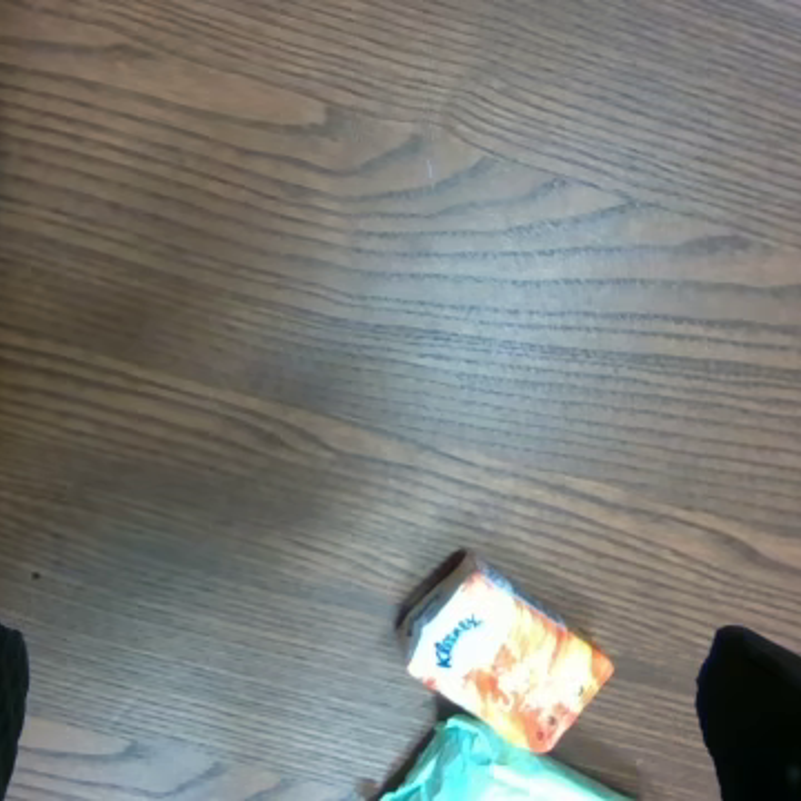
Operator: Would the orange box at (497, 655) go between two walls 2.9 in apart?
Robot: yep
Operator: how long is the thing, the orange box at (497, 655)
Answer in inches. Digits only.
Robot: 3.2
Operator: What distance is the orange box at (497, 655) from the camera at in inches? Digits only.
Robot: 11.6
